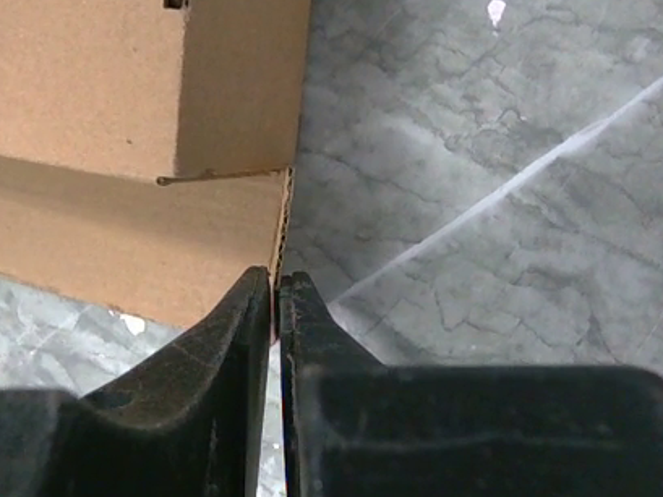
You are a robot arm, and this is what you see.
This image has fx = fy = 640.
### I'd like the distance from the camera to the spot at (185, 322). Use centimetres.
The distance from the camera to the spot at (185, 322) comes out to 17.4 cm.

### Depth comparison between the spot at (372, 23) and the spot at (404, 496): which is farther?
Between the spot at (404, 496) and the spot at (372, 23), the one that lies farther from the camera is the spot at (372, 23).

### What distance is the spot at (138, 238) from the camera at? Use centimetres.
The spot at (138, 238) has a depth from the camera of 17.3 cm.

